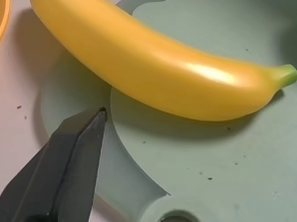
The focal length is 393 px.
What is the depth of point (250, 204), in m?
0.173
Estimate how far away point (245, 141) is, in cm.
19.5
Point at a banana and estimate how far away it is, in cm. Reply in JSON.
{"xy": [165, 59], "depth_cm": 18.4}
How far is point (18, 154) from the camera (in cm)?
17.5
